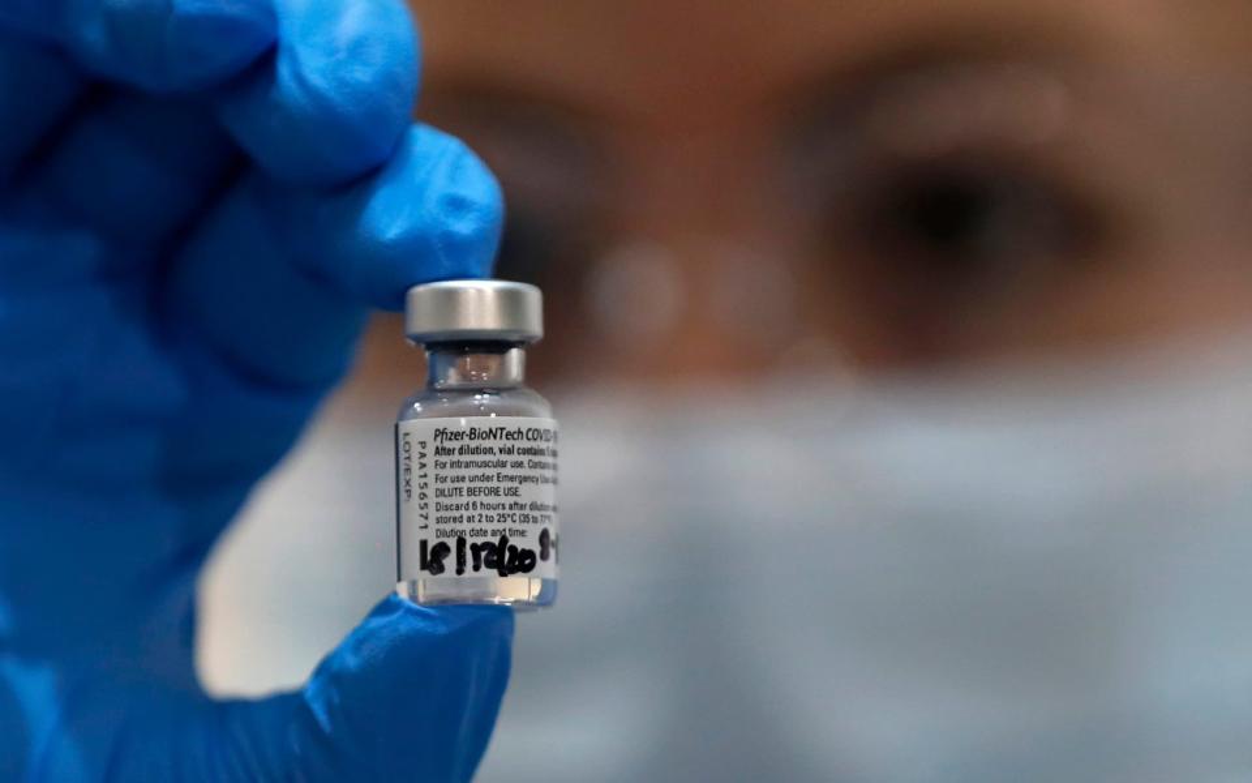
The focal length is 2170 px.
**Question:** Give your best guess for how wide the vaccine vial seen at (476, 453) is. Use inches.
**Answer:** 0.6 in

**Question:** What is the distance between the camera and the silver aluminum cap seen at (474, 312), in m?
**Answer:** 0.214 m

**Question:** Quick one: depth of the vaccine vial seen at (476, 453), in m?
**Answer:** 0.211 m

